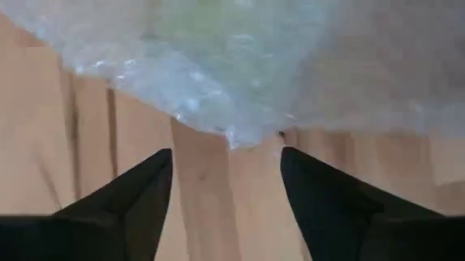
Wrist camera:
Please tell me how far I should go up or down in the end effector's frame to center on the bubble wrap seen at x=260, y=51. up by 2.8 cm
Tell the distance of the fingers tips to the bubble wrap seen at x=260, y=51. 14.4 cm
